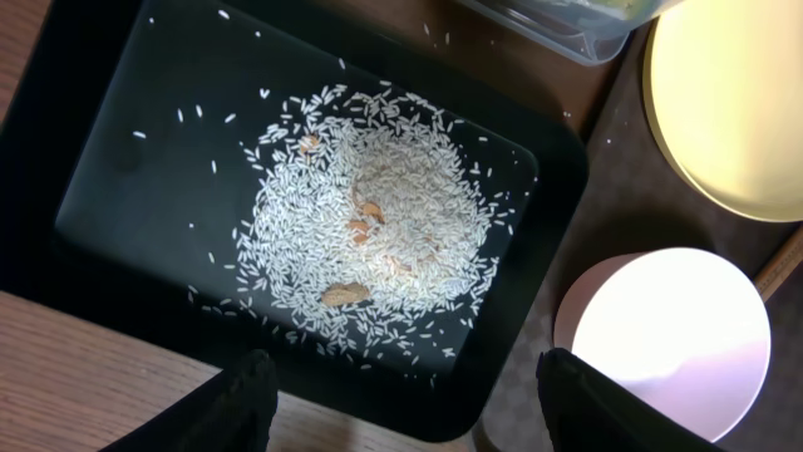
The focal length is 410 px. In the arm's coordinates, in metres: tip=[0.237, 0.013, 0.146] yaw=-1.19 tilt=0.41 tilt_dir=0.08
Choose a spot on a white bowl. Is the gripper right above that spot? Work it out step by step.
White bowl: at (661, 320)
Going straight down, the gripper lands at: (370, 267)
Error right in the image ≈ 0.194 m
Error up in the image ≈ -0.039 m
Image right, in the arm's axes = (cos(yaw), sin(yaw)) = (cos(-1.19), sin(-1.19)) = (0.372, -0.928)
Image up, in the arm's axes = (-sin(yaw), cos(yaw)) = (0.928, 0.372)
Move = error right × image right + error up × image up = 0.194 × (0.372, -0.928) + (-0.039) × (0.928, 0.372) = (0.036, -0.195) m
Target = tip + move = (0.237, 0.013) + (0.036, -0.195) = (0.273, -0.182) m
Distance to move = √(0.036² + (-0.195)²) = 0.198 m
Lined up (within 0.02 m)? 0.198 ≥ 0.02, so no
